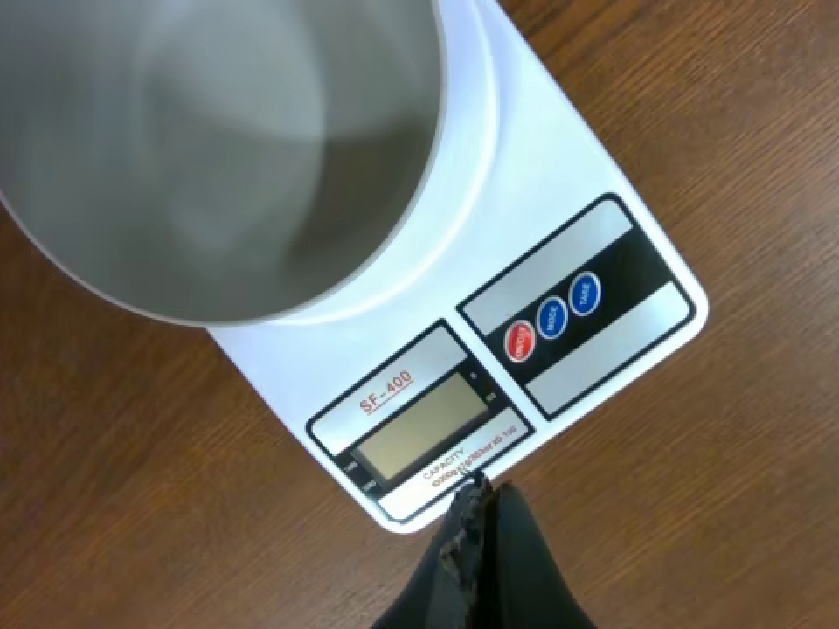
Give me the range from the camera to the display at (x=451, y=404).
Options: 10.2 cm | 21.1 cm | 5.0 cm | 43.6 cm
21.1 cm
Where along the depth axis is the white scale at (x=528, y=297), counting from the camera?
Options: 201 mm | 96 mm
201 mm
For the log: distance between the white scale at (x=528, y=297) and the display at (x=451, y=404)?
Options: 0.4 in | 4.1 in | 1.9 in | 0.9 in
1.9 in
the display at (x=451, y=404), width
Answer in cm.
1.7 cm
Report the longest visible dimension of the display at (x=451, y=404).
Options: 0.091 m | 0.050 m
0.050 m
